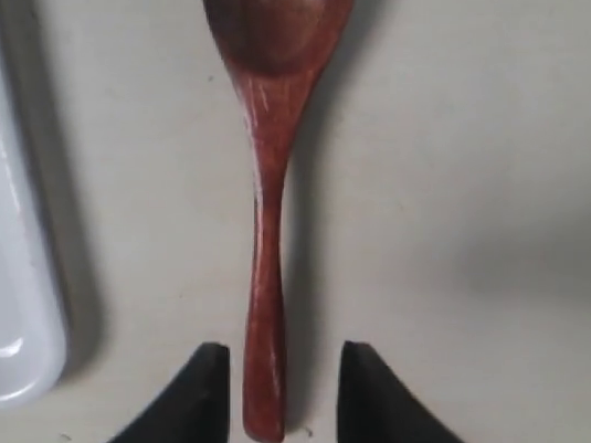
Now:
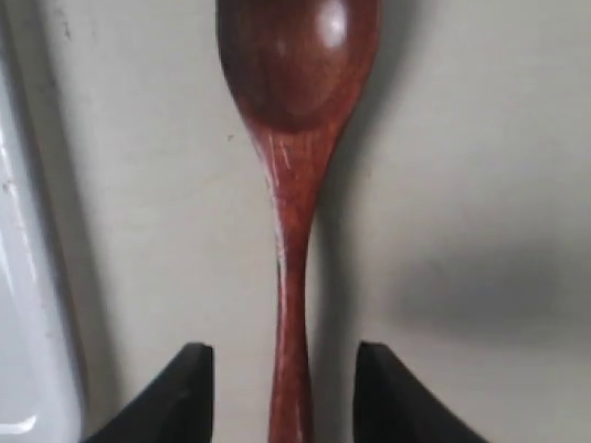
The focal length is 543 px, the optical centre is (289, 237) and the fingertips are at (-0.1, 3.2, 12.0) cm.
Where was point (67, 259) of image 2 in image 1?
[48, 188]
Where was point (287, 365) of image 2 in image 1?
[263, 294]
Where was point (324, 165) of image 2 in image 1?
[300, 108]
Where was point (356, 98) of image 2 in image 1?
[333, 46]
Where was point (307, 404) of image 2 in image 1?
[280, 328]
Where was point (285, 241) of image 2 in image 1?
[262, 179]
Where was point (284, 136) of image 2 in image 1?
[263, 80]
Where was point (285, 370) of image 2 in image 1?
[260, 298]
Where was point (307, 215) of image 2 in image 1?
[283, 156]
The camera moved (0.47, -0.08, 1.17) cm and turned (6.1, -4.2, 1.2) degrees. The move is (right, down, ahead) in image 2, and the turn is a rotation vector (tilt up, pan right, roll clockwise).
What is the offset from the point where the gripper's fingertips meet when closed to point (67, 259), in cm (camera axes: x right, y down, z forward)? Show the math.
Same point in image 1: (48, 188)
Lens distortion: small
With the camera's turn undone = (48, 188) rotated by (-6.1, 4.2, -1.2) degrees = (95, 251)
Shift in x = 95 - 67 = 28 px
Pixels from centre = 95 - 289 = -194 px
Depth = (focal length * move right - pixels from centre * move ahead) / shift = (543 * 0.47 - (-194) * 1.17) / 28 = (255.21 - (-226.98)) / 28 = 482.19 / 28 = 17.2 cm
Right of the camera = (x - centre x) * depth / focal length = (67 - 289) * 17.2 / 543 = -7.0 cm
Down from the camera = (y - centre y) * depth / focal length = (259 - 237) * 17.2 / 543 = 0.7 cm
Offset = (right, down, depth) - fingertips = (-7.0, 0.7, 17.2) - (-0.1, 3.2, 12.0) = (-6.9, -2.5, 5.2) cm
Between the fingers? no
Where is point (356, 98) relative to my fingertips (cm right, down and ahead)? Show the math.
Same point in image 1: (333, 46)
Lens distortion: small
With the camera's turn undone = (333, 46) rotated by (-6.1, 4.2, -1.2) degrees = (368, 106)
Shift in x = 368 - 356 = 12 px
Pixels from centre = 368 - 289 = 79 px
Depth = (focal length * move right - pixels from centre * move ahead) / shift = (543 * 0.47 - 79 * 1.17) / 12 = (255.21 - 92.43) / 12 = 162.78 / 12 = 13.6 cm
Right of the camera = (x - centre x) * depth / focal length = (356 - 289) * 13.6 / 543 = 1.7 cm
Down from the camera = (y - centre y) * depth / focal length = (98 - 237) * 13.6 / 543 = -3.5 cm
Offset = (right, down, depth) - fingertips = (1.7, -3.5, 13.6) - (-0.1, 3.2, 12.0) = (1.8, -6.7, 1.6) cm
Between the fingers? no
